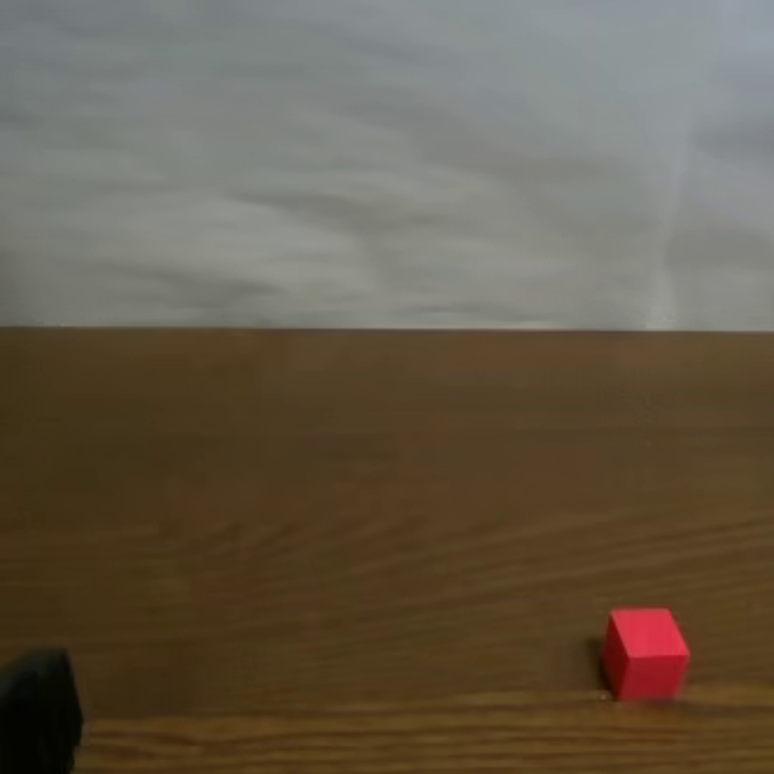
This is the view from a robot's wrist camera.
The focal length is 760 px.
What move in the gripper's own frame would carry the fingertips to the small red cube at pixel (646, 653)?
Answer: right 0.076 metres; down 0.144 metres; forward 0.164 metres
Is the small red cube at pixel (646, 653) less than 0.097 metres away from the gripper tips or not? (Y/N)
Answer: N
